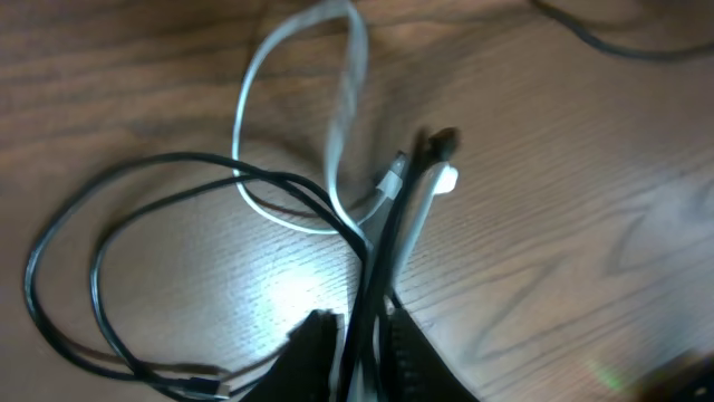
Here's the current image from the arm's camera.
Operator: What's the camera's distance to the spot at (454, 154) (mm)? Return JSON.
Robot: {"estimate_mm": 236}
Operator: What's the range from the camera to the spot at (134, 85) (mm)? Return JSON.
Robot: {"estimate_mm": 180}
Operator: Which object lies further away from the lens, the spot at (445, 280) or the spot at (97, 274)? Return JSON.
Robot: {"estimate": "spot at (445, 280)"}
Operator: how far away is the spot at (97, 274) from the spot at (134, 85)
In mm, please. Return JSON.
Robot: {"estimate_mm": 103}
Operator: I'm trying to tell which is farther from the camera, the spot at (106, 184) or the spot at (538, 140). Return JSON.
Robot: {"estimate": "spot at (538, 140)"}
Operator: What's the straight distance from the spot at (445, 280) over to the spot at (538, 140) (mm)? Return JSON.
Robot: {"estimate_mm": 118}
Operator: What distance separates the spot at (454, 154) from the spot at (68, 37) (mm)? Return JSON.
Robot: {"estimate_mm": 215}
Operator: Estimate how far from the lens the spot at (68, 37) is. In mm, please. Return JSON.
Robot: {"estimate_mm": 169}
